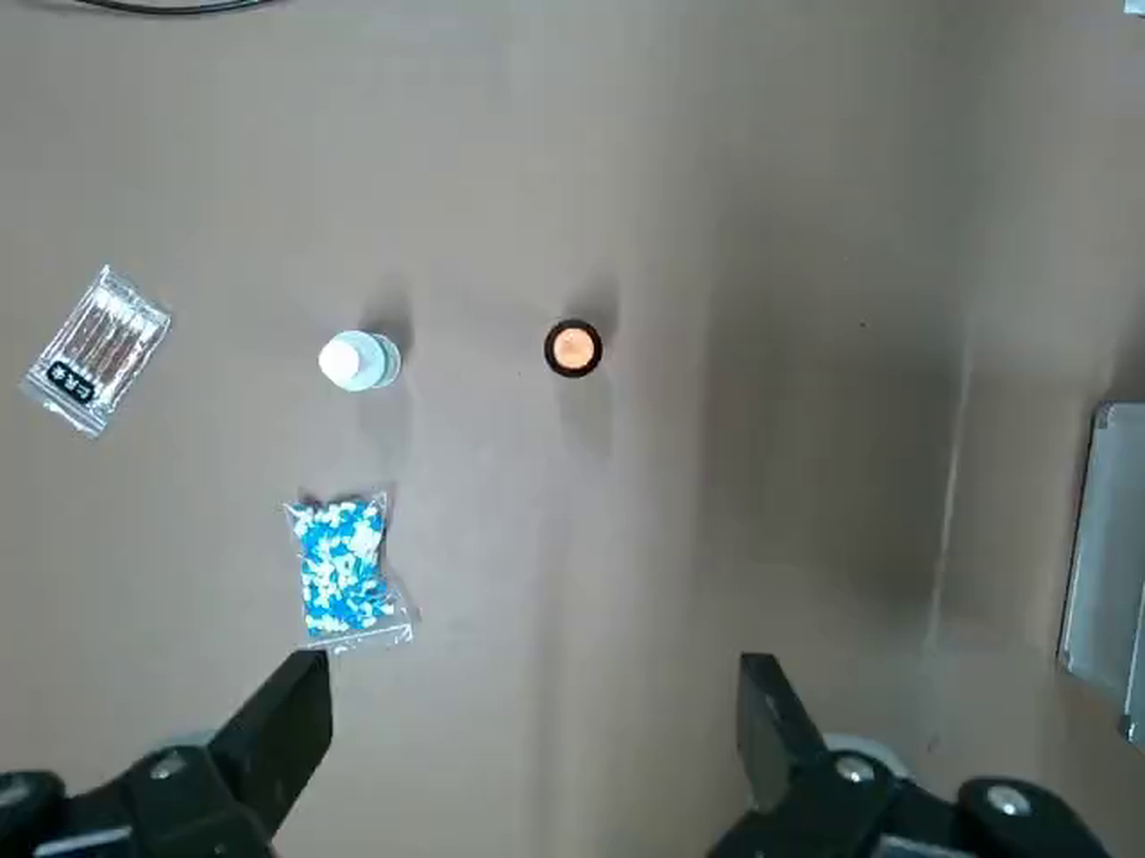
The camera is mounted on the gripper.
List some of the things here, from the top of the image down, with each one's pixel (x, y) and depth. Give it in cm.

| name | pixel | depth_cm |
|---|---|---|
| clear plastic packet | [111, 335] | 58.5 |
| white bottle | [353, 360] | 49.6 |
| clear plastic packet | [349, 599] | 60.3 |
| gray metal tray | [1101, 640] | 58.7 |

